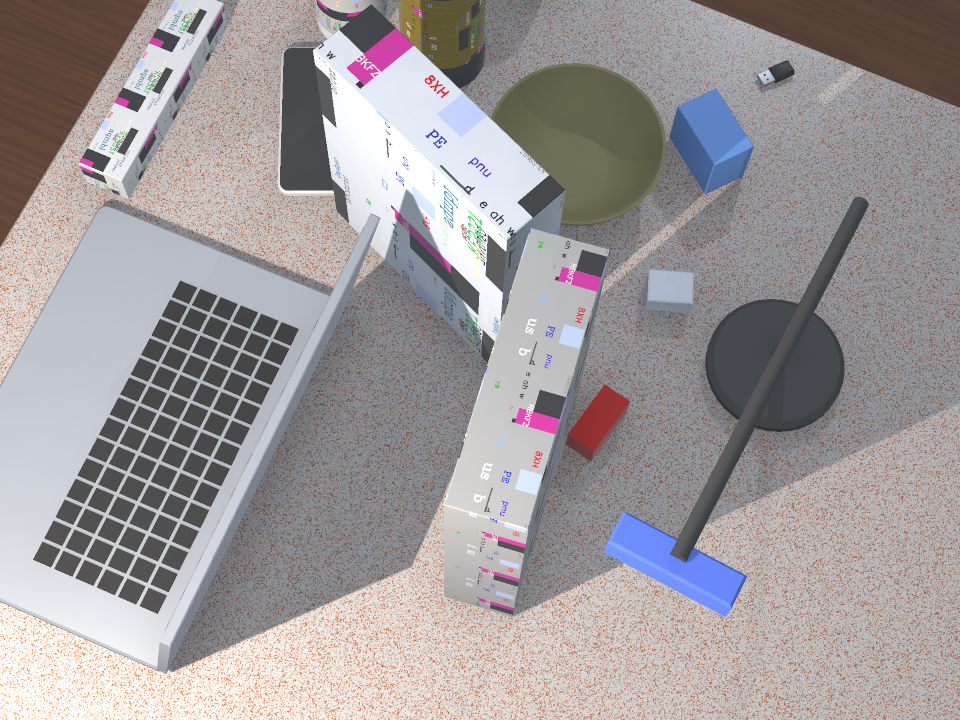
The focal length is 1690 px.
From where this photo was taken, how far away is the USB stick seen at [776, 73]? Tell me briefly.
Roughly 152 centimetres from the viewpoint.
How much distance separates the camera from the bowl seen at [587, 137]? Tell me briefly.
150 centimetres.
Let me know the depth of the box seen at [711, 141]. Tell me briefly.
Around 143 centimetres.
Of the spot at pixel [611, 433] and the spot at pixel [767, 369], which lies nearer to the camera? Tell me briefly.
The spot at pixel [767, 369].
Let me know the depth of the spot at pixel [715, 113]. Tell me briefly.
About 144 centimetres.
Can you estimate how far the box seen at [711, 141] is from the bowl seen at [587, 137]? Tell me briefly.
Around 12 centimetres, point to point.
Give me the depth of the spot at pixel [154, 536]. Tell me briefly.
136 centimetres.
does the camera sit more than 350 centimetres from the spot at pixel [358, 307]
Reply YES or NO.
NO
